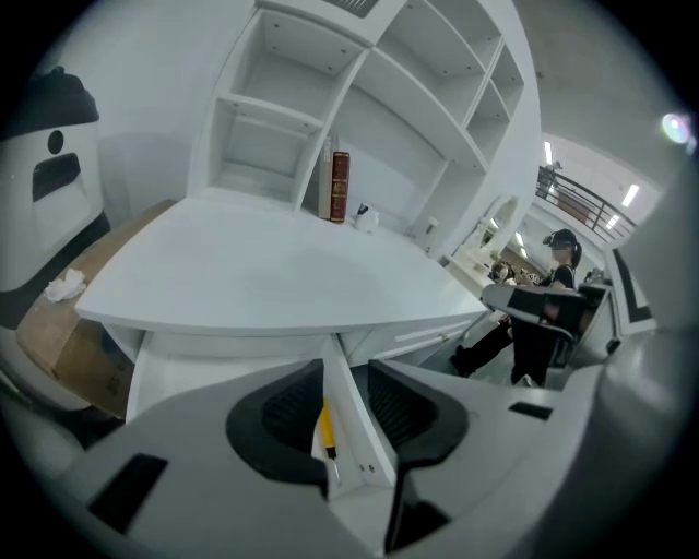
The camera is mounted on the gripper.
1. Is the point at (466, 272) nearer the camera than the point at (246, 141), or is it the reverse? Tell me briefly.
The point at (246, 141), I think.
2. Tell me the distance from the viewpoint to the point at (404, 130). Use millimetres. Tell me briefly.
Approximately 580 mm.
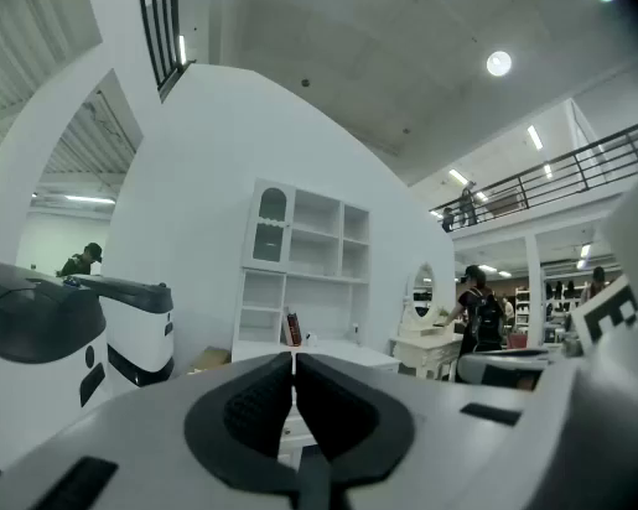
3. Is the point at (295, 280) nearer the camera than the point at (224, 333), or is it the reverse? Tell me briefly.
The point at (224, 333), I think.
4. Tell me the distance from the viewpoint to the point at (226, 264). Use millimetres. Tell me briefly.
Approximately 1340 mm.
